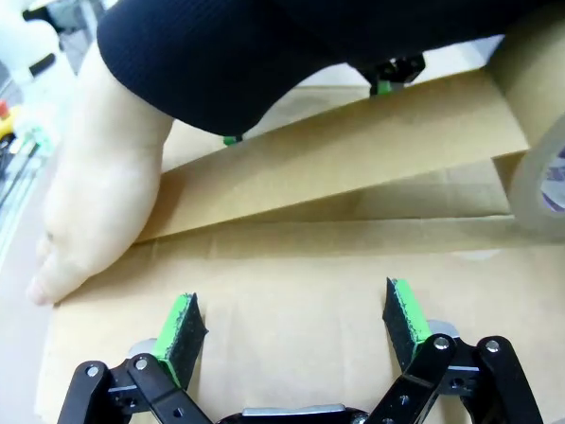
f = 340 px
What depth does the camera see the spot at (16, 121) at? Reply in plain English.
About 0.554 m from the camera.
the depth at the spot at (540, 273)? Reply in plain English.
Close to 0.147 m.
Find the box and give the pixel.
(288, 312)
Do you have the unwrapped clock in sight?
no
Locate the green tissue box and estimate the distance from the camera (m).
I can't spot any green tissue box.
